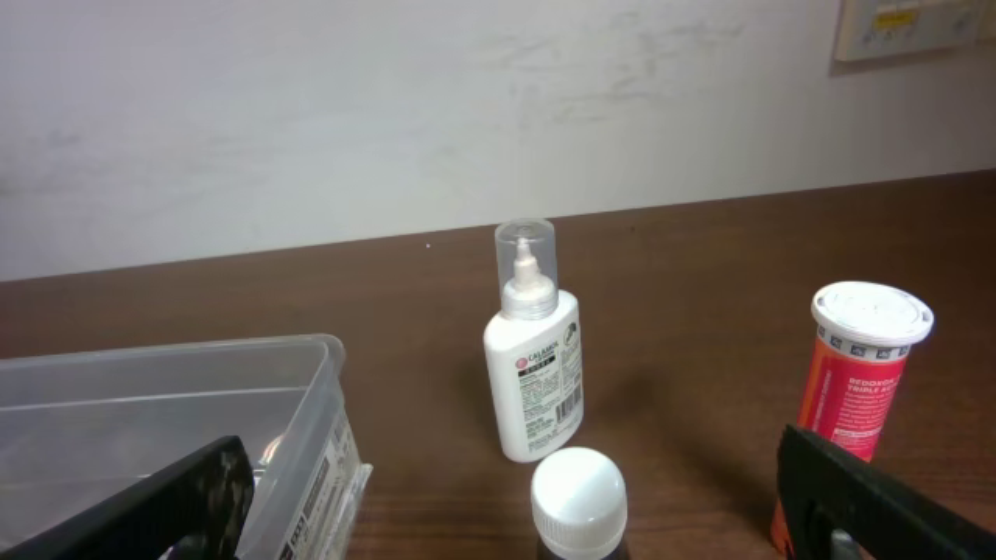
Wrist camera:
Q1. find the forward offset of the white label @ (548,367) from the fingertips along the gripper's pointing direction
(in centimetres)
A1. Approximately 15.5cm.

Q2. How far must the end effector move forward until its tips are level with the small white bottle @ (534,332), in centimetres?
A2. Close to 15.2cm.

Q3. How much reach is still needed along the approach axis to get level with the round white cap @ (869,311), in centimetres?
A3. Looks like 7.9cm.

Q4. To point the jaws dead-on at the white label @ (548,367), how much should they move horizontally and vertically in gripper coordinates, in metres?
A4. Move 0.029m right and 0.085m down.

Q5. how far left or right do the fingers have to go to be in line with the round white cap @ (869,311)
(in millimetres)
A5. 127mm right, roughly.

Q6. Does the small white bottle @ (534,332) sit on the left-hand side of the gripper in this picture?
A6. No

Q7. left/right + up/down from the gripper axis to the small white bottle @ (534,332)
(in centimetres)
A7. Move 2.0cm right and 6.1cm down.

